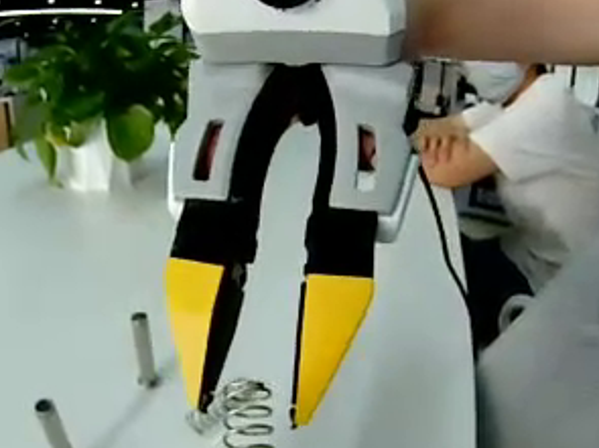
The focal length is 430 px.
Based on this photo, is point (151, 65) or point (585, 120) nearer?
point (151, 65)

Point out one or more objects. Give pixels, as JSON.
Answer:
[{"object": "spring", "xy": [250, 444]}]

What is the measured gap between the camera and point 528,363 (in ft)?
0.883

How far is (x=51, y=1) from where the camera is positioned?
4.848m

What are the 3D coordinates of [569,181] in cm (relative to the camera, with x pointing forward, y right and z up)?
(76.5, 56.1, 11.2)

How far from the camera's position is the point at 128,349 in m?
0.312

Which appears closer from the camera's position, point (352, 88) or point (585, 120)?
point (352, 88)

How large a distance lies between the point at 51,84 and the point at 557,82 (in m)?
0.937

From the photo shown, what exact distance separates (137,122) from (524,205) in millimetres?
760

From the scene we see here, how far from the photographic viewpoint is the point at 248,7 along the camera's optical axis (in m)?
0.133

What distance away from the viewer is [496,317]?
0.823m

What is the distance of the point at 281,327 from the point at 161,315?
107 millimetres

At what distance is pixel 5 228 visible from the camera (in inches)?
20.76

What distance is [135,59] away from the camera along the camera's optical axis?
56.7cm

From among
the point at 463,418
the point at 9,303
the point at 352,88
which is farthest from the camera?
the point at 9,303

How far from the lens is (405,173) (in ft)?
0.478

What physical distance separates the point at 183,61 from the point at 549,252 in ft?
2.703

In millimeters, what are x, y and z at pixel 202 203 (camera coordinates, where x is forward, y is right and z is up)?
(150, -34, 8)
